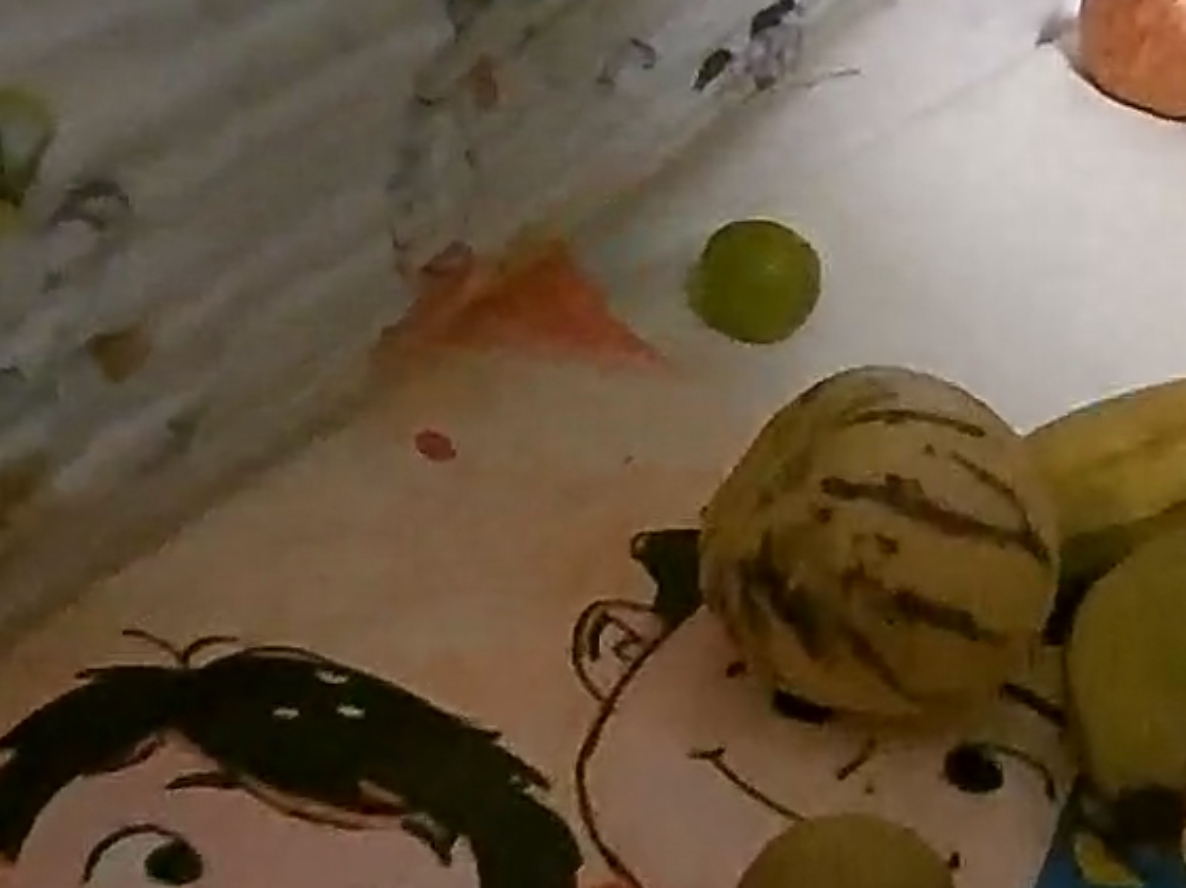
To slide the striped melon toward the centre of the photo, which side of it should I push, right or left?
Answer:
right
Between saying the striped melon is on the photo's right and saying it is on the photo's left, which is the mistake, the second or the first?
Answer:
the second
